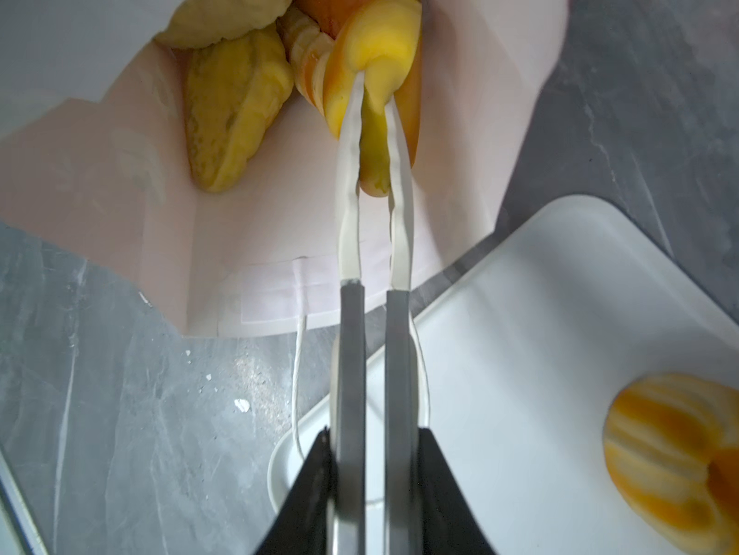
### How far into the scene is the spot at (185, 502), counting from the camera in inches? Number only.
9.7

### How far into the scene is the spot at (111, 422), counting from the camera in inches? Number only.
10.5

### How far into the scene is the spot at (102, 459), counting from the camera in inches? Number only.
10.4

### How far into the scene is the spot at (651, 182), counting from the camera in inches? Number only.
8.8

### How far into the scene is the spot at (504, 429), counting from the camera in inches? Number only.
8.5

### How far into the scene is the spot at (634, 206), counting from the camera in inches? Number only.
8.8

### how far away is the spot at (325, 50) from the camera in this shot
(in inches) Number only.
7.5

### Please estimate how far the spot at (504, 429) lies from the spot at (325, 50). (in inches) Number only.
10.3

